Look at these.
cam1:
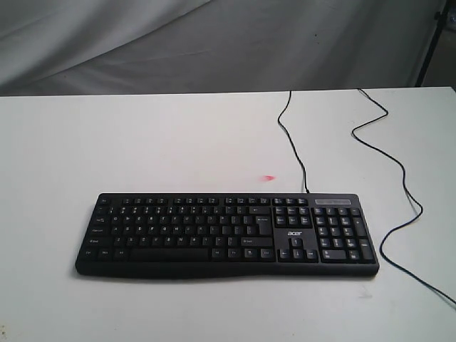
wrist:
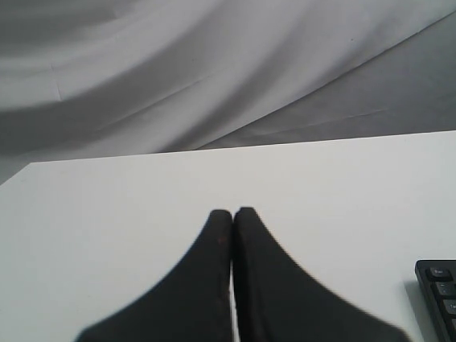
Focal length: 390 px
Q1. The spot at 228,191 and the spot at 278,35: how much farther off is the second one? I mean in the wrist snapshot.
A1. 51.2 centimeters

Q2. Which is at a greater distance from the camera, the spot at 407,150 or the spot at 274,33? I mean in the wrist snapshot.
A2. the spot at 274,33

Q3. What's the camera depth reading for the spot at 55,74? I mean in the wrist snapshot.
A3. 108.9 centimeters

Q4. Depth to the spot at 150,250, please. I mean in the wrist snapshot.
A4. 44.6 centimeters

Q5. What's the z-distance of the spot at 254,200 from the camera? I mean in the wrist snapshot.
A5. 50.3 centimeters

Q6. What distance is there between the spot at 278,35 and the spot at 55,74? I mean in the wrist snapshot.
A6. 62.0 centimeters

